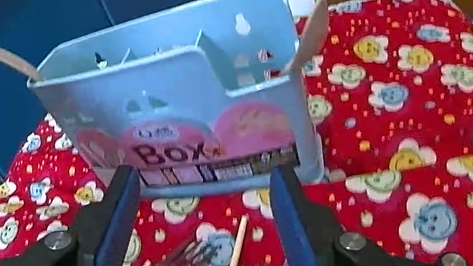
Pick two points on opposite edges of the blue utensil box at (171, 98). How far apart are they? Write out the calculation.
Physical span ≈ 14.1 cm
Edge pixels: (153, 14), (192, 196)
Span in pixels = √((192 − 153)² + (196 − 14)²) = 186 px
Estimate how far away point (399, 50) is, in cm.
32.7
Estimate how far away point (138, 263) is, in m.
0.238
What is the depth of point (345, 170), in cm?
24.9
